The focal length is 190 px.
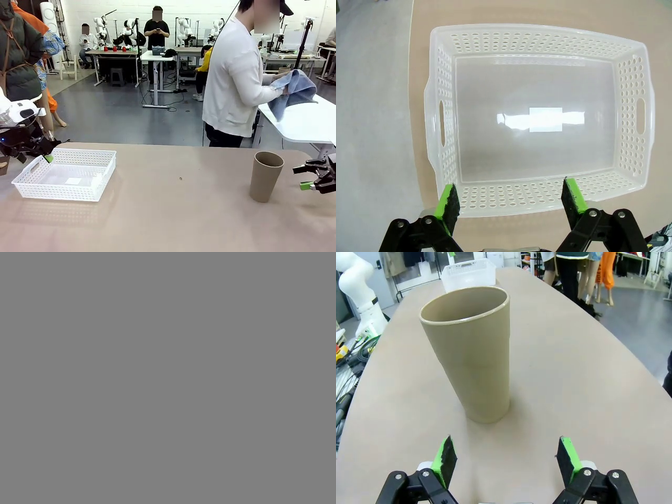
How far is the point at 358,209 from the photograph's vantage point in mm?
1062

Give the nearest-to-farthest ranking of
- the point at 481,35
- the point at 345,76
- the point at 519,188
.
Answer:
the point at 481,35 < the point at 519,188 < the point at 345,76

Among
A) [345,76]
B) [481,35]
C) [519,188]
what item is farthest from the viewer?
[345,76]

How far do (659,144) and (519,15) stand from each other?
35.7 cm

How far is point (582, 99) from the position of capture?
0.271 m

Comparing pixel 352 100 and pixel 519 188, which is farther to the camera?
pixel 352 100

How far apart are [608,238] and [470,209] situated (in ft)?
0.521

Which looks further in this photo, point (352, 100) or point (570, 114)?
point (352, 100)

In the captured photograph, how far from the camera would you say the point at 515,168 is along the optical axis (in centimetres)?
27.1

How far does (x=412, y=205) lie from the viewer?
3.607 ft

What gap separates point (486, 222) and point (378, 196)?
1.209 metres

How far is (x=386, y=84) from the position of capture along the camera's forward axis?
102.6 cm

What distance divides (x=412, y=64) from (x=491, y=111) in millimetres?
136

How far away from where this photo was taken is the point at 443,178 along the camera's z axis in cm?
19.9

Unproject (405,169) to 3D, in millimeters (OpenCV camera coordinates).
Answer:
(-623, 257, 1079)

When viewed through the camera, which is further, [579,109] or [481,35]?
[579,109]

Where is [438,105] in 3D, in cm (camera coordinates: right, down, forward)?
(-7.0, -2.4, 19.3)

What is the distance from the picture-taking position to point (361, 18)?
95.4cm

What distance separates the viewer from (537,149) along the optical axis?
0.272 metres

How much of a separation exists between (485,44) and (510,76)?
6.0 centimetres

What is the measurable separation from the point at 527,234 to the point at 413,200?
1073 millimetres

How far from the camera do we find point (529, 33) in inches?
7.78

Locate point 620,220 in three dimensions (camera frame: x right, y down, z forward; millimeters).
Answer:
(63, 49, 80)
